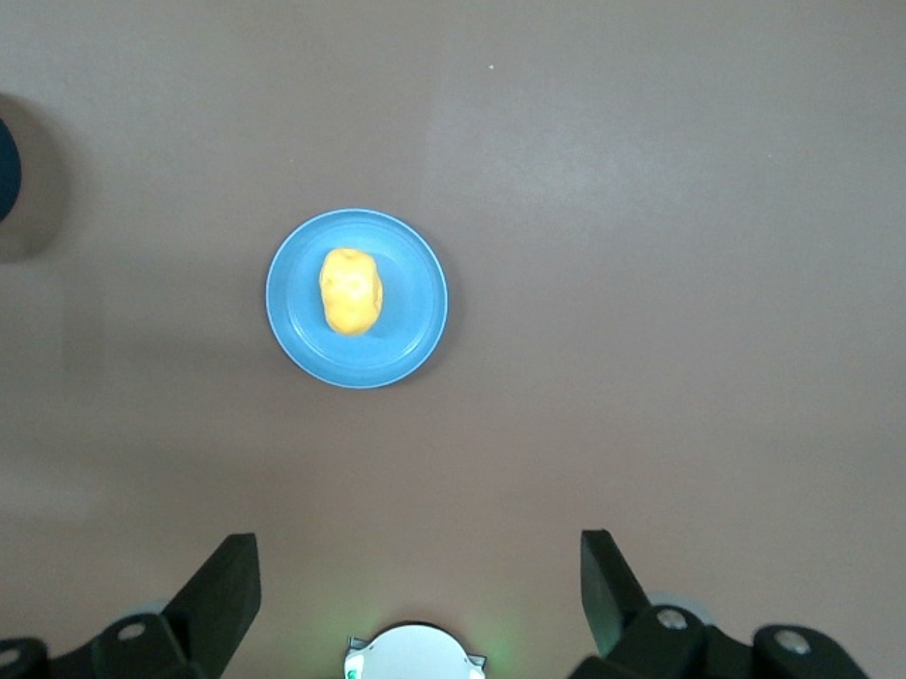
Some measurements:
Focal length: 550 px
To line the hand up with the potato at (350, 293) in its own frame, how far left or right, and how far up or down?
In the gripper frame, pointing the fingers straight at the potato at (350, 293) calls for a shift of 9.3 cm to the left and 6.3 cm up.
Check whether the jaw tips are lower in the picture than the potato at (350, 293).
Yes.
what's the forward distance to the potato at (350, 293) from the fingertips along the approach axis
Ignoring sideways offset, the potato at (350, 293) is ahead of the fingertips along the gripper's axis by 40.4 cm.
